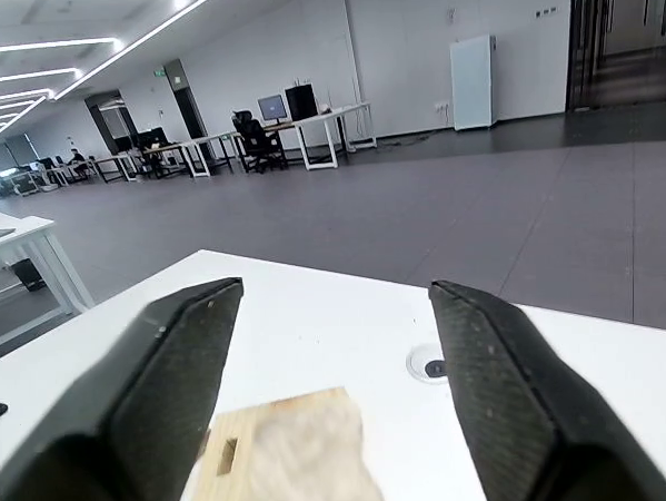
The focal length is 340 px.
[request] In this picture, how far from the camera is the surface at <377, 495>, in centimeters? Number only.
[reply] 25.1
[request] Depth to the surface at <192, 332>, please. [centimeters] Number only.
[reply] 7.2
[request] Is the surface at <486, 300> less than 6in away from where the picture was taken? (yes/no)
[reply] Yes.
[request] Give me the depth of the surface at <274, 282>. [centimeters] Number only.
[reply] 62.3
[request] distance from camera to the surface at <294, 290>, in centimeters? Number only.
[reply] 58.0
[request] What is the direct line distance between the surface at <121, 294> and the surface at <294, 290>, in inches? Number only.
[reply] 16.2
